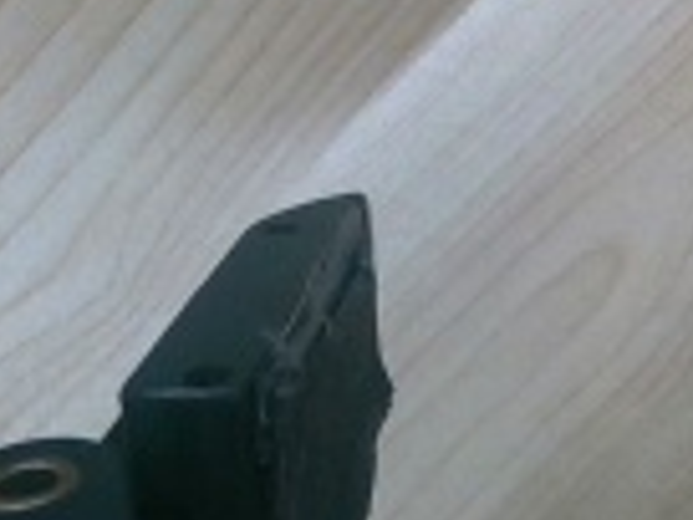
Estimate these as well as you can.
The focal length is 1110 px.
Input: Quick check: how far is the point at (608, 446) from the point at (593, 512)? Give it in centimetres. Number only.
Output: 1.0
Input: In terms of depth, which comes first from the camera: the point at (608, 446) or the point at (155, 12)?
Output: point at (608, 446)
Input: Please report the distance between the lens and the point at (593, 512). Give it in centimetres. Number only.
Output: 16.0
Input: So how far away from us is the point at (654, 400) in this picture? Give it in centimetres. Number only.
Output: 16.4
